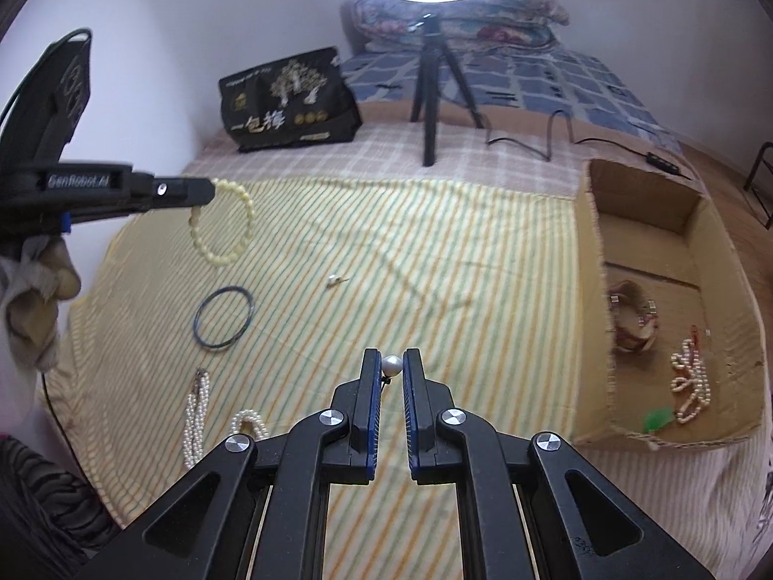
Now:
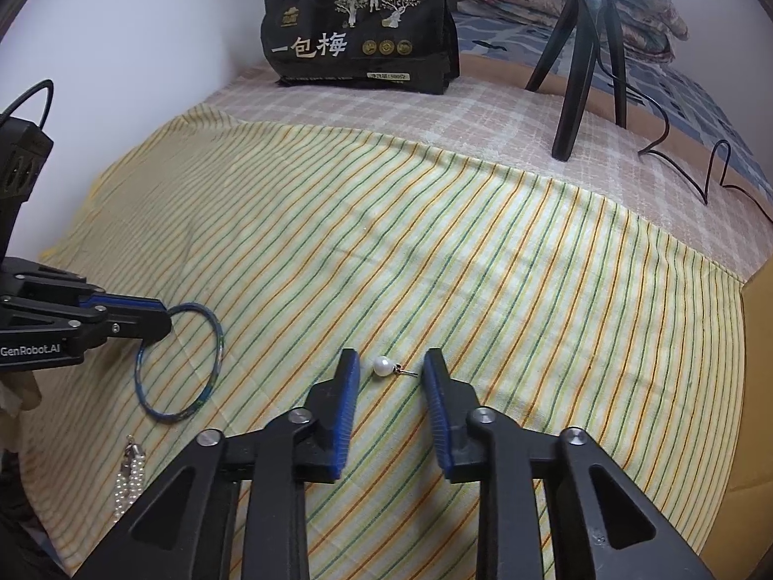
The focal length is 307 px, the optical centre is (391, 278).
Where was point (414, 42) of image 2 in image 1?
[328, 111]
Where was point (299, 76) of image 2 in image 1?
[253, 144]
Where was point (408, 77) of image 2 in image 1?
[327, 135]
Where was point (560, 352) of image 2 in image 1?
[417, 258]
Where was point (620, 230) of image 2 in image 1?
[455, 195]
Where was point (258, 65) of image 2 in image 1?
[218, 136]
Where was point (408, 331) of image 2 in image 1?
[342, 265]
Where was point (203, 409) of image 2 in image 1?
[246, 330]
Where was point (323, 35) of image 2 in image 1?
[267, 114]
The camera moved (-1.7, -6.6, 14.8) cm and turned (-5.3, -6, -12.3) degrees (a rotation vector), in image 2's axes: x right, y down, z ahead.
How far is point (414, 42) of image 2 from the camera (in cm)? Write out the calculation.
Match in image 1: (328, 111)
Lens distortion: too large to triangulate
Depth by eye ≈ 23.0 cm
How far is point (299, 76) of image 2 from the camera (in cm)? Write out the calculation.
Match in image 1: (253, 144)
Lens distortion: too large to triangulate
Depth by eye ≈ 30.4 cm
